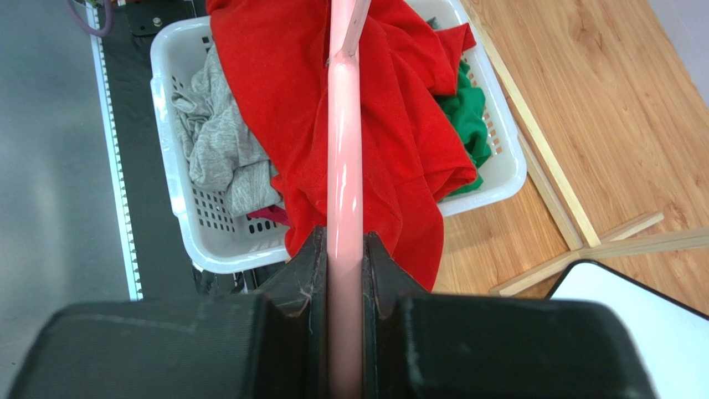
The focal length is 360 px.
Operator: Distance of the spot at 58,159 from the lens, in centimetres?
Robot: 40.4
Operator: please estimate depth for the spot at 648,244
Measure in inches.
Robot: 14.1
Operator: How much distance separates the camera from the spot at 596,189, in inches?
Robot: 19.7
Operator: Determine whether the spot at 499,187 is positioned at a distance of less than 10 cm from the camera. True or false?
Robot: False
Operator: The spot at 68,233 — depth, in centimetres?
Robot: 38.5
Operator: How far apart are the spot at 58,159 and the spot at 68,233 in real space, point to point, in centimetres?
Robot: 8.9
